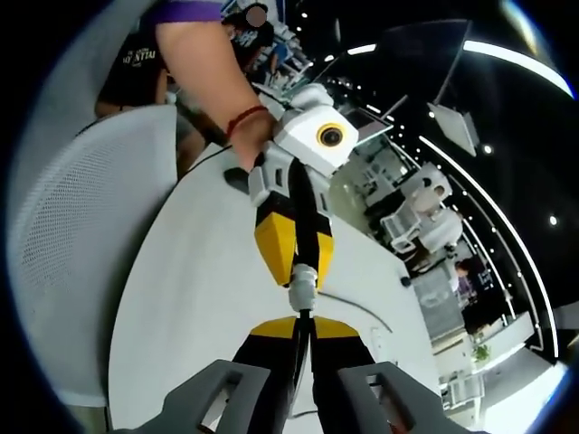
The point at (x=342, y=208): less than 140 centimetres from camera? no
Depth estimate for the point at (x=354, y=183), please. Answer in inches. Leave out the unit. 182.3
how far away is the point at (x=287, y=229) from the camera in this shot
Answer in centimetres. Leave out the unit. 13.4
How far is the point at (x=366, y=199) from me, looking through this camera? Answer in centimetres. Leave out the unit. 436.7
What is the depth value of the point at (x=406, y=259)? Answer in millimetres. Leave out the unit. 2512
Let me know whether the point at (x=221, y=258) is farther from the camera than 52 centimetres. no
